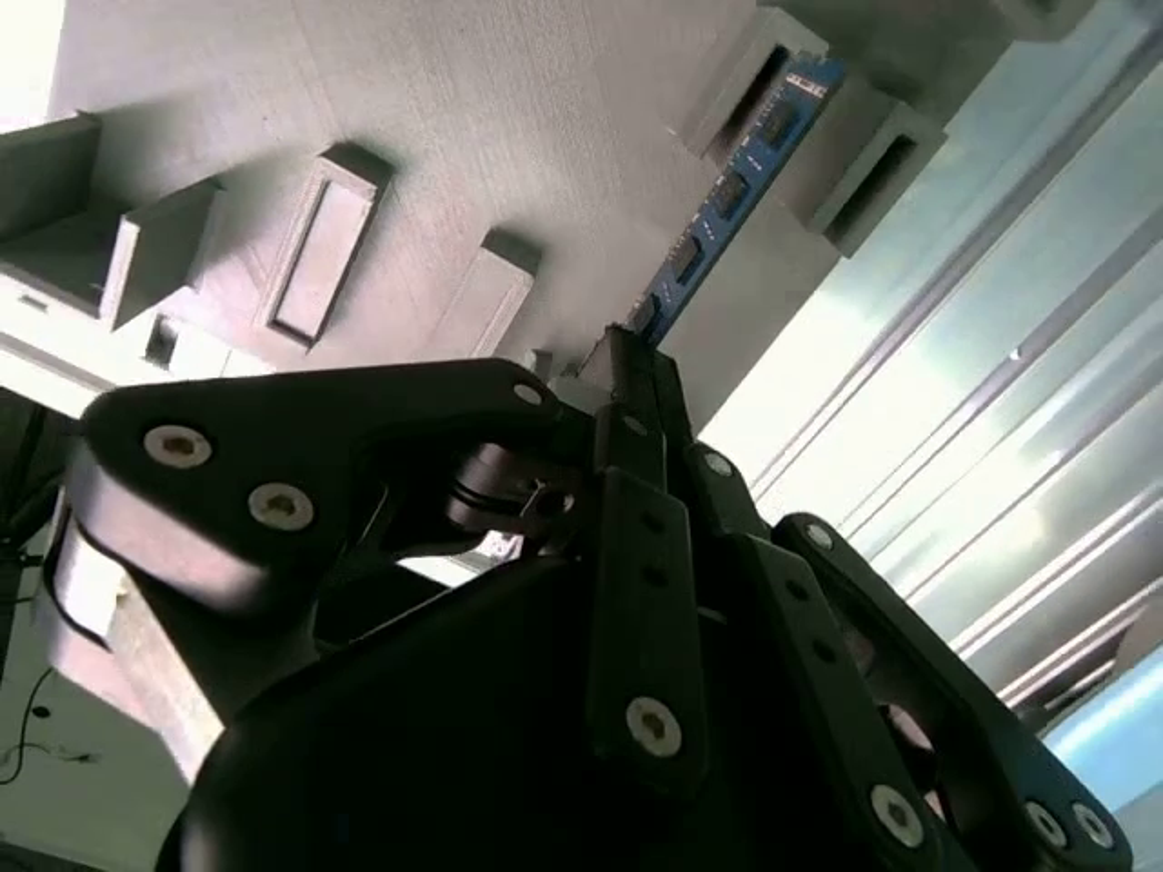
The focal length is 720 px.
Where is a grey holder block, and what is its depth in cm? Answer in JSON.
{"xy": [349, 180], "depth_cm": 18.6}
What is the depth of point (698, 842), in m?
0.064
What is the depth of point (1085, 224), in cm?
20.3
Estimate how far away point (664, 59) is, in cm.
17.9
